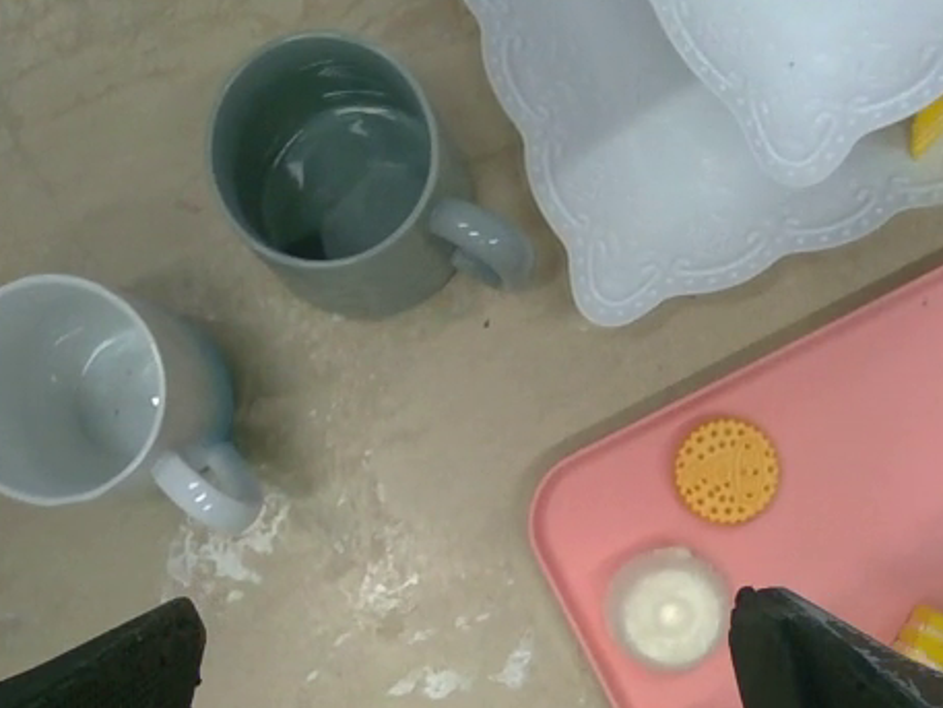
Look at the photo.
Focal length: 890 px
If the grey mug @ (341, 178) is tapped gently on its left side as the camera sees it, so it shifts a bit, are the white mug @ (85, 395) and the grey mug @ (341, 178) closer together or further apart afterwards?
further apart
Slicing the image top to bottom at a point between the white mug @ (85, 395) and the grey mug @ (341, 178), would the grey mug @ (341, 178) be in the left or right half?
right
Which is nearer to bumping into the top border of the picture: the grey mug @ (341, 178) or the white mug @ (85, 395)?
the grey mug
